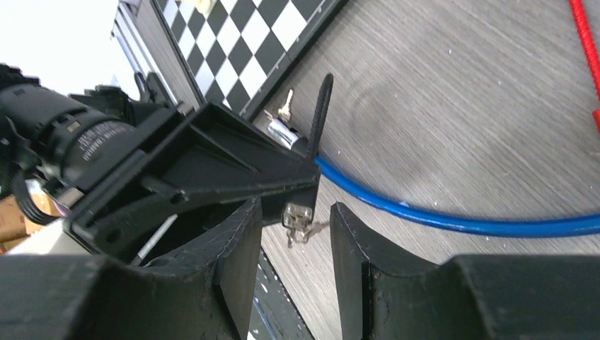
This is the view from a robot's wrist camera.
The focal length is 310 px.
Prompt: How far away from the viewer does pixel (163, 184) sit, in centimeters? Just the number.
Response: 15.4

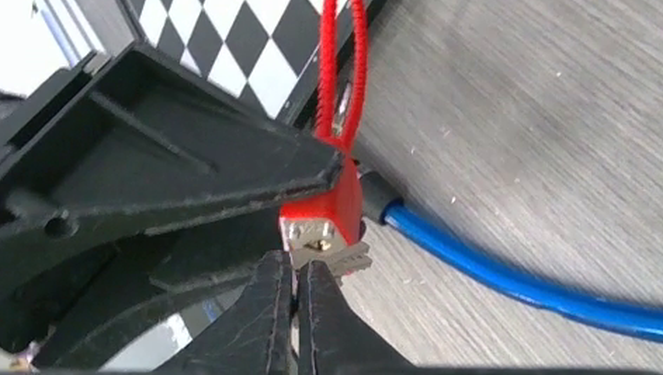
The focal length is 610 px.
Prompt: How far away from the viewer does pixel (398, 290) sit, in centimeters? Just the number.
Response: 33.6

